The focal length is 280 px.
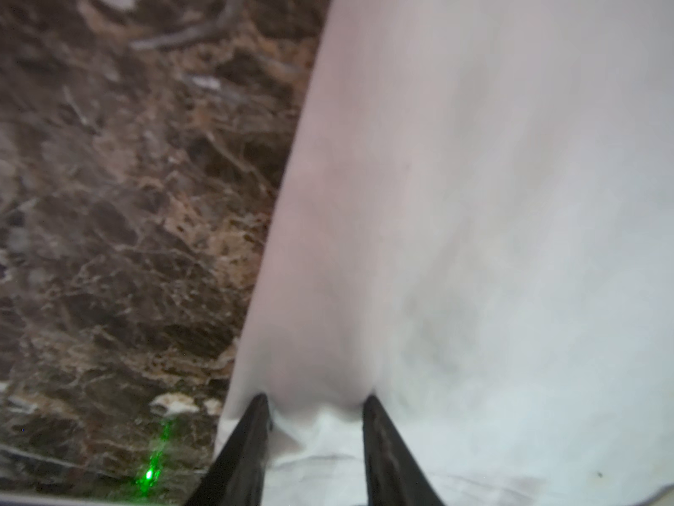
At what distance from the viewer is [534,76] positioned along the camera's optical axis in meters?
0.054

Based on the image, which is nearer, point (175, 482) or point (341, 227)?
point (341, 227)

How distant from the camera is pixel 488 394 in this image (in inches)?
3.62

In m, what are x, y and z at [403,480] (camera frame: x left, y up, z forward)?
(-0.014, -0.047, 0.063)

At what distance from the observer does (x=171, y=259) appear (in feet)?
0.223

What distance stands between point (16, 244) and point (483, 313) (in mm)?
118

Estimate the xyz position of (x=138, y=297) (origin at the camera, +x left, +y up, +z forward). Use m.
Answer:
(0.054, -0.011, 0.073)

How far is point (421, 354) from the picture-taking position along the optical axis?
0.271ft

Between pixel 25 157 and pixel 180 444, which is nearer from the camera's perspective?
pixel 25 157

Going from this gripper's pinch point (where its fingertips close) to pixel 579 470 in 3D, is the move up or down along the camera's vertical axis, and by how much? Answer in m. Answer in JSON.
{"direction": "down", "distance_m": 0.029}

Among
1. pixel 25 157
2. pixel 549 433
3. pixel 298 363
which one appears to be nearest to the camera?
pixel 25 157

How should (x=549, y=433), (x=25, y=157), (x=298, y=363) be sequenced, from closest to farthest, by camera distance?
(x=25, y=157) < (x=298, y=363) < (x=549, y=433)

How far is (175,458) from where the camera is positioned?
0.113 m

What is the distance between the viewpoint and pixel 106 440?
0.342 feet

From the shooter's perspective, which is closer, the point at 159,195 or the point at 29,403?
the point at 159,195

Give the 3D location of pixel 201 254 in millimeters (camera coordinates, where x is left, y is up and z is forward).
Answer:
(34, 0, 68)

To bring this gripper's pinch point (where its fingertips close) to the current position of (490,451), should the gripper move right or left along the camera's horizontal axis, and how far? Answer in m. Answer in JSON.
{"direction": "right", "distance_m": 0.062}

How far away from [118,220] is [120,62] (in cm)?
3.1

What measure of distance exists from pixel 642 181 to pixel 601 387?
0.211 feet

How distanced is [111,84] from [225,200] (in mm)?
28

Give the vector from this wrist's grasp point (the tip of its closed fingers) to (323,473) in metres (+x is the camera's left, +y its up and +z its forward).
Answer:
(-0.001, -0.031, 0.016)

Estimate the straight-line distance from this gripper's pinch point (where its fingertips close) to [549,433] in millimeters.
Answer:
82

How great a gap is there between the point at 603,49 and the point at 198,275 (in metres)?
0.093

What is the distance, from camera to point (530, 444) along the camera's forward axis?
10.6 centimetres

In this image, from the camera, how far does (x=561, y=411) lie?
0.326 feet

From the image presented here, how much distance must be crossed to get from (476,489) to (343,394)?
0.079 m

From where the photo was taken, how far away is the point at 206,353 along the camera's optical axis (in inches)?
3.33
